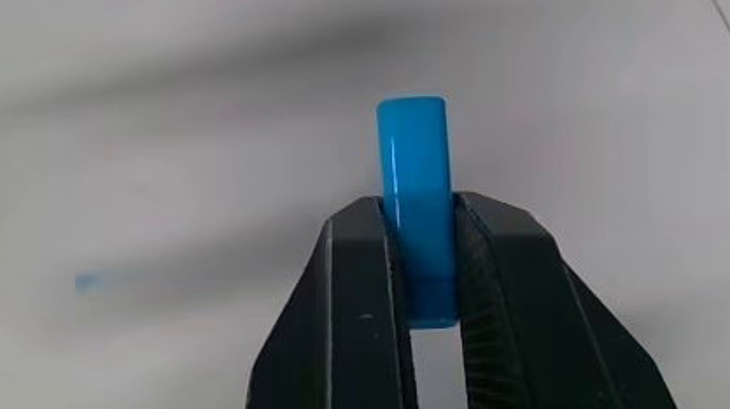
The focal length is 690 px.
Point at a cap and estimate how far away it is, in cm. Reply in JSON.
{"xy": [414, 177], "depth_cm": 9.4}
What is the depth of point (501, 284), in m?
0.071
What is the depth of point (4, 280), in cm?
13.4
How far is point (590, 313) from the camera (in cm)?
6.9
